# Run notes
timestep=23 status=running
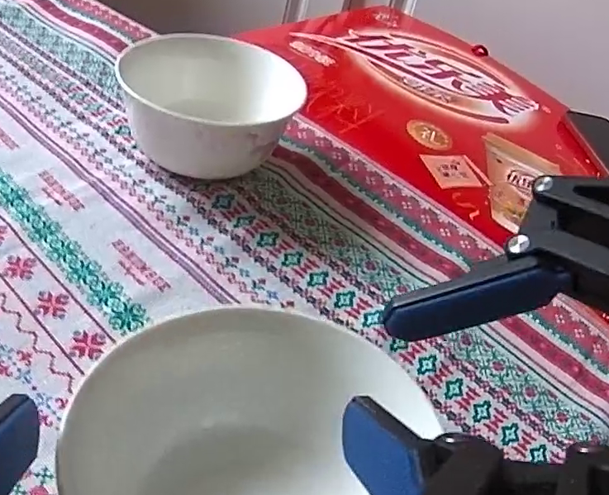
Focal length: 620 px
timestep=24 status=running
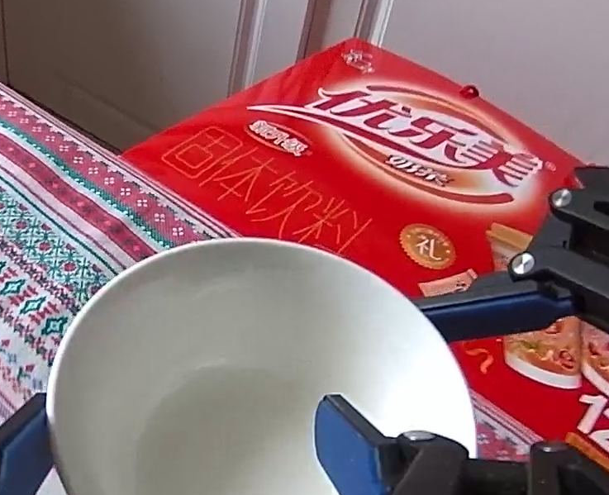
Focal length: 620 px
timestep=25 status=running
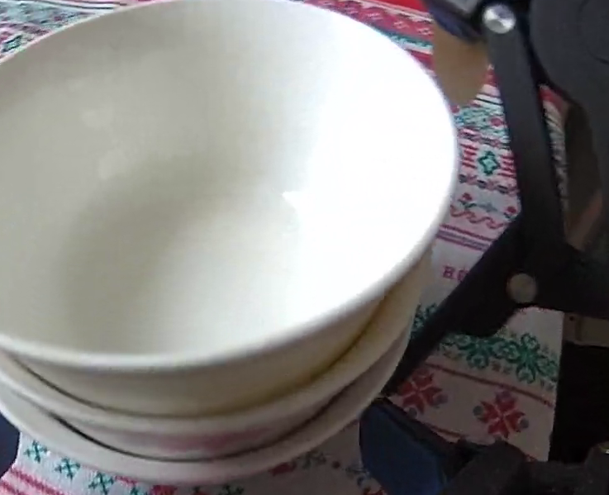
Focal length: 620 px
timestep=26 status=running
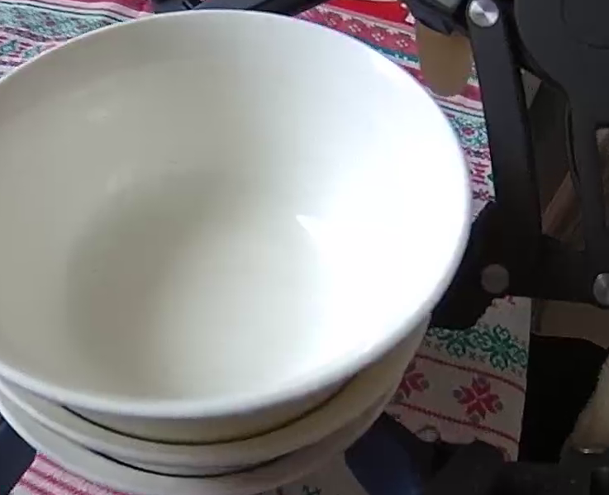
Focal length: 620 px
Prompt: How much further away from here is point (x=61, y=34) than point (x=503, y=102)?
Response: I'd say 0.176 m.

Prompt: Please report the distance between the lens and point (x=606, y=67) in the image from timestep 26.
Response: I'd estimate 0.124 m.

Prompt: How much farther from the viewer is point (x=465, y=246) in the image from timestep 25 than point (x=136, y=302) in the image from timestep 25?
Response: The gap is 0.085 m.

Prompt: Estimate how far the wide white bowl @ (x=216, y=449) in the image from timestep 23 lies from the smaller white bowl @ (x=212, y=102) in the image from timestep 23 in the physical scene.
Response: Approximately 0.262 m.

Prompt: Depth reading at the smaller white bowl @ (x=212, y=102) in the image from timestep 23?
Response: It's 0.386 m away.

